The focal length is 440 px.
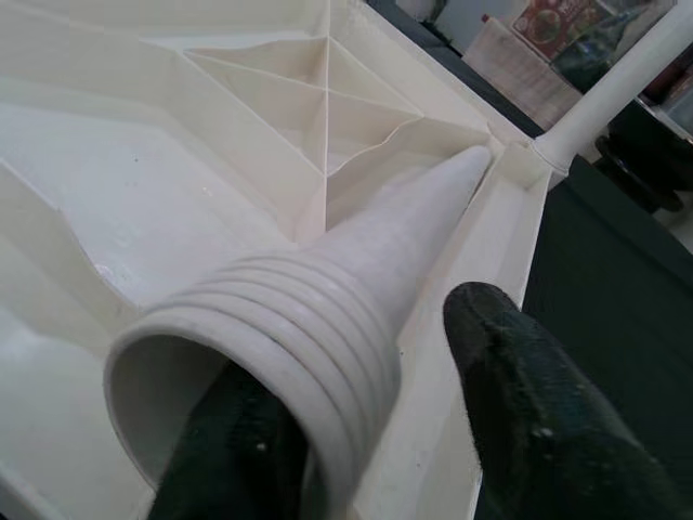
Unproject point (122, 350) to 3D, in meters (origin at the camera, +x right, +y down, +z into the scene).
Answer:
(-0.033, 0.014, 0.065)

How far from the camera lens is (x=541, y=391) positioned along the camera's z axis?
0.202 feet

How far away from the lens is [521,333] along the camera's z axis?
7.4 cm

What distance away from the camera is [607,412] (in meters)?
0.061

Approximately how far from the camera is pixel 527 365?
0.066 metres

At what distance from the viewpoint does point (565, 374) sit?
0.212 feet

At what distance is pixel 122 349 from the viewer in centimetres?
6.4

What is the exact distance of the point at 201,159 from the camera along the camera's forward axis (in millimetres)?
172

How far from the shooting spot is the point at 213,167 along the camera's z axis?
0.565 feet

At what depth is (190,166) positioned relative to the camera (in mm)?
167
